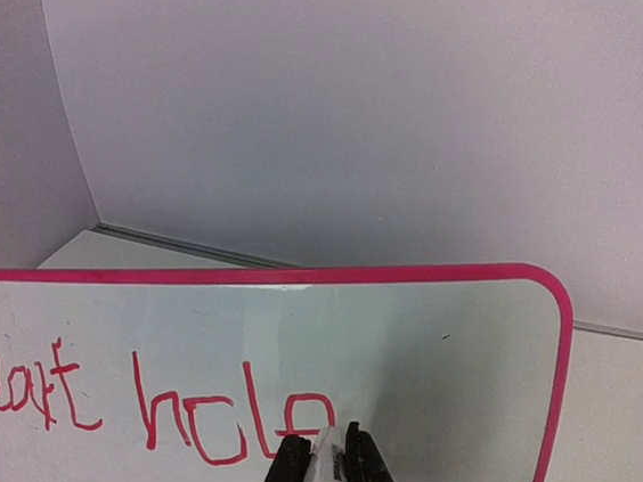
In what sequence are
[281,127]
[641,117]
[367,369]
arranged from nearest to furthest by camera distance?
[367,369], [641,117], [281,127]

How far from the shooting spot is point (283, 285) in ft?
0.461

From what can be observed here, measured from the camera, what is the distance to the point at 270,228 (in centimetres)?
59.4

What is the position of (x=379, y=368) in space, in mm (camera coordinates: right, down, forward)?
(21, 47, 140)

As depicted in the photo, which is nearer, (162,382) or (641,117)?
(162,382)

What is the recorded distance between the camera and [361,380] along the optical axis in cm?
14.1

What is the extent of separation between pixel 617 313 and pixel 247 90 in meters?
0.589

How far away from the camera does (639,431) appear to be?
0.292 metres

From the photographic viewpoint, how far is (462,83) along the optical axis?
0.376 m

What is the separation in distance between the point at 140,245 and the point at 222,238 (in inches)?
6.52

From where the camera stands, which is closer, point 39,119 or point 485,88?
point 485,88

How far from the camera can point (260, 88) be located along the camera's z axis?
47.1cm

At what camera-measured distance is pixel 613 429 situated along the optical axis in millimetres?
303

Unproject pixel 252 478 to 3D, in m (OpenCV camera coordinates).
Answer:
(-0.030, 0.102, 0.147)

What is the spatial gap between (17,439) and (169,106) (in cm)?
49.8

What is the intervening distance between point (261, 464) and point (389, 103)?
0.385 meters

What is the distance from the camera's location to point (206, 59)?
0.473 metres

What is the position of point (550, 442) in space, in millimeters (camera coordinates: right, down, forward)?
(100, 87, 135)

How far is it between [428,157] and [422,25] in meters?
0.152

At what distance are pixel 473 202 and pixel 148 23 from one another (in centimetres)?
50.7

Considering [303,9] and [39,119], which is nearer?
[303,9]

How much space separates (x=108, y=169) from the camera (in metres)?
0.673

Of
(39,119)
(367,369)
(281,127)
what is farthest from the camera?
(39,119)
